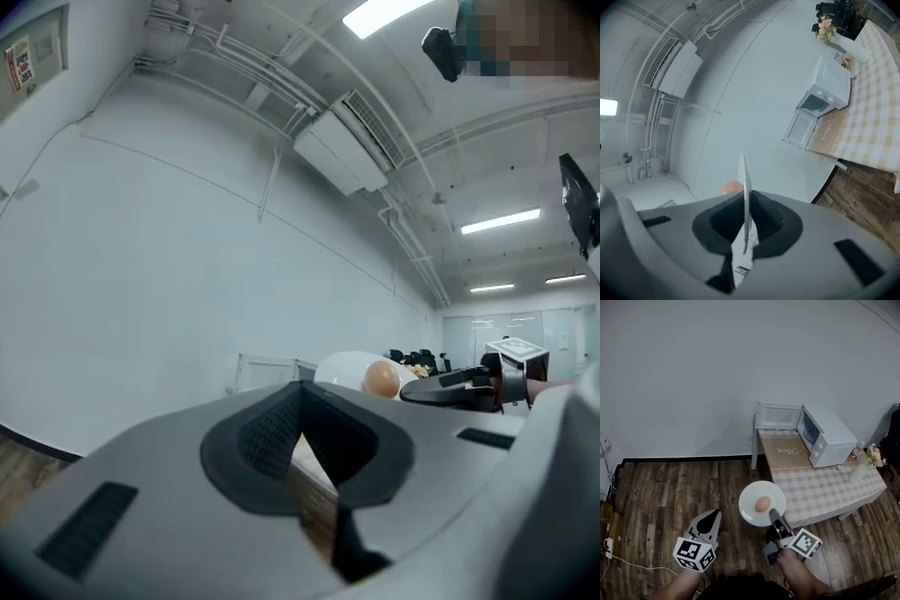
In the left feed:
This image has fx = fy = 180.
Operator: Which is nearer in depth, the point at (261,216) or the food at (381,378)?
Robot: food at (381,378)
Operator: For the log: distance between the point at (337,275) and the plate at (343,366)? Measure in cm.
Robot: 176
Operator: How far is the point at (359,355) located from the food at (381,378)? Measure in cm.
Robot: 7
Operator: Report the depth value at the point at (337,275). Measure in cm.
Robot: 193
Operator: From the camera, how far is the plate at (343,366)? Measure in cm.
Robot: 24
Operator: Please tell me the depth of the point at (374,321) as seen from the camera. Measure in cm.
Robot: 238
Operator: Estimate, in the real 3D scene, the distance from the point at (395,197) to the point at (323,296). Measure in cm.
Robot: 161
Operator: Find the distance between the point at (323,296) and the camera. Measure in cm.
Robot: 177
